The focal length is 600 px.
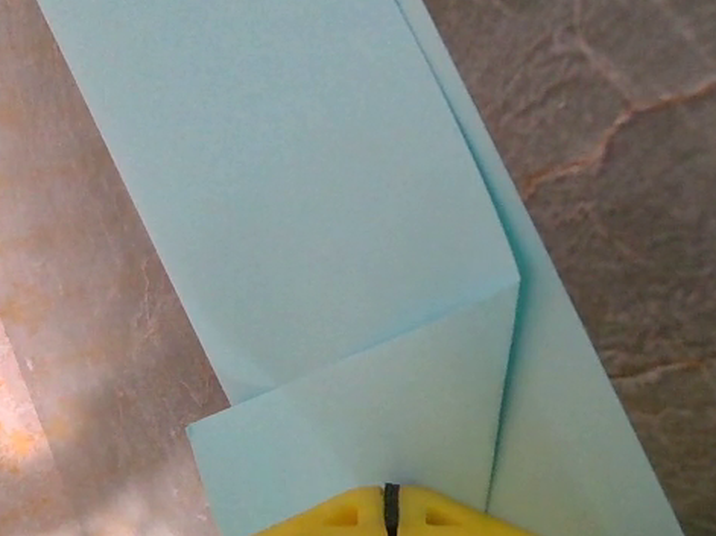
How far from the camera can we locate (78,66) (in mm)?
157

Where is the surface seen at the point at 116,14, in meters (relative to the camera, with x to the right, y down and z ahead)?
(-0.050, -0.052, 0.128)

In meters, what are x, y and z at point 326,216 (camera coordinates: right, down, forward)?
(-0.004, -0.007, 0.086)

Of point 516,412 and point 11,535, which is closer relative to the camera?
point 516,412

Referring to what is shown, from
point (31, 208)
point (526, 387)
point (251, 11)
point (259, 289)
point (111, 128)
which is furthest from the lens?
point (31, 208)

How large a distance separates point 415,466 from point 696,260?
0.05m

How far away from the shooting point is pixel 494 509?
0.07 meters

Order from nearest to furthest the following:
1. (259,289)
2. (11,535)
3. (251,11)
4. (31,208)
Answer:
1. (251,11)
2. (259,289)
3. (31,208)
4. (11,535)

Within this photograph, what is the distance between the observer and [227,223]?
113 millimetres

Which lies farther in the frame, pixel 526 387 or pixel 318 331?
pixel 318 331

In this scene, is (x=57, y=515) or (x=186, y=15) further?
(x=57, y=515)

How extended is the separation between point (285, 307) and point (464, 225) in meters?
0.05

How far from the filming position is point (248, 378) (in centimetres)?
12.6

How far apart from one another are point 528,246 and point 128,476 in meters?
0.28

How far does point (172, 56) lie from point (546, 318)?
86mm

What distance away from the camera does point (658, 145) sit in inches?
1.83

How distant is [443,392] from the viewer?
7.6 cm

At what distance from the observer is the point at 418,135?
6.7 centimetres

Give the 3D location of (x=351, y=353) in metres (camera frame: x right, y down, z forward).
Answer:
(-0.001, 0.013, 0.090)

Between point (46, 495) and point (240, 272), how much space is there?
68.7 centimetres

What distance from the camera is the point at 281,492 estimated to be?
0.13 metres

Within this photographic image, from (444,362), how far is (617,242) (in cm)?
2.9

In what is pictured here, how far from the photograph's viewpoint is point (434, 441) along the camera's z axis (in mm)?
80
